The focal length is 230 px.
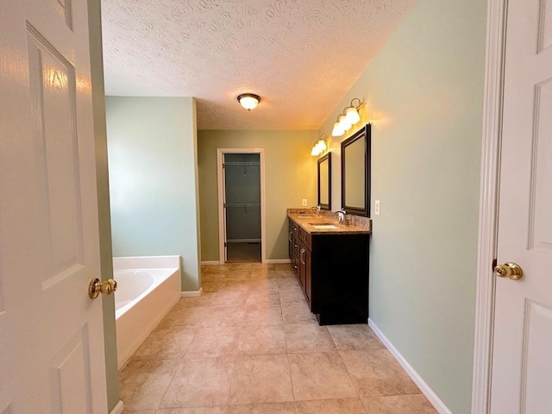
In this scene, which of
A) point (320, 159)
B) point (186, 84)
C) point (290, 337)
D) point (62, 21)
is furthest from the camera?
point (320, 159)

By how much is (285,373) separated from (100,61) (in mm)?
2122

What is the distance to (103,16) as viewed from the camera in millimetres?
1452

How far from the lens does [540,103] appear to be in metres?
0.77

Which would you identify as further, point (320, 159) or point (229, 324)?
point (320, 159)

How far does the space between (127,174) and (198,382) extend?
2271mm

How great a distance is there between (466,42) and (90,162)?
63.9 inches

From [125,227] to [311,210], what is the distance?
9.10ft

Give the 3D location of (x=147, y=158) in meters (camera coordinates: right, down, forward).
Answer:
(-1.49, -0.56, 2.64)

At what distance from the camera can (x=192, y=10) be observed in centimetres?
142

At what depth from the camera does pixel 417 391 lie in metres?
1.38

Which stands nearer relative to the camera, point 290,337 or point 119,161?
point 290,337

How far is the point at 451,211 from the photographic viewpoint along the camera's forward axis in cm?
115

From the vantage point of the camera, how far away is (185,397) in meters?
1.36

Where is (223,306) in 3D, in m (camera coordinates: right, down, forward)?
(-0.57, 1.10, 2.52)

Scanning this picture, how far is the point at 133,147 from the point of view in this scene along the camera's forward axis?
262 cm

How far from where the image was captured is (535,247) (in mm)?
789

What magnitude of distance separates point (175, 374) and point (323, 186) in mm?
2894

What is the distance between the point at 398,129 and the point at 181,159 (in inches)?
88.1

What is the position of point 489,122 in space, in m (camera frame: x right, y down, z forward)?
(0.86, -0.34, 0.92)

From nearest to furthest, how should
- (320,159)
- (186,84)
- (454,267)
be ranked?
(454,267) < (186,84) < (320,159)

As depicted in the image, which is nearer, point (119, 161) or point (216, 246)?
point (119, 161)

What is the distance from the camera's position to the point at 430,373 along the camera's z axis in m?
1.30
